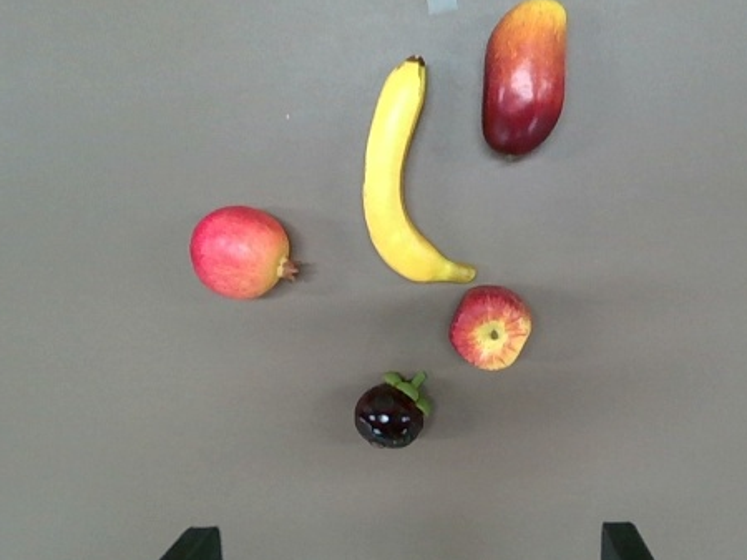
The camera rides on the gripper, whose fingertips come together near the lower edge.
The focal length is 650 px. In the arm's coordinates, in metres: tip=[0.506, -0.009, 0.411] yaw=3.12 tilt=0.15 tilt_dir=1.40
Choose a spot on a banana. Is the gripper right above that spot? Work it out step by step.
Banana: at (394, 171)
Going straight down, the gripper lands at: (455, 253)
Error right in the image ≈ -0.048 m
Error up in the image ≈ 0.073 m
Image right, in the arm's axes = (cos(yaw), sin(yaw)) = (cos(3.12), sin(3.12)) = (-1.000, 0.022)
Image up, in the arm's axes = (-sin(yaw), cos(yaw)) = (-0.022, -1.000)
Move = error right · image right + error up · image up = -0.048 · (-1.000, 0.022) + 0.073 · (-0.022, -1.000) = (0.046, -0.074) m
New position = tip + move = (0.506, -0.009) + (0.046, -0.074) = (0.552, -0.083) m
Distance to move = √(0.046² + (-0.074)²) = 0.087 m
Lined up (within 0.02 m)? 0.087 ≥ 0.02, so no
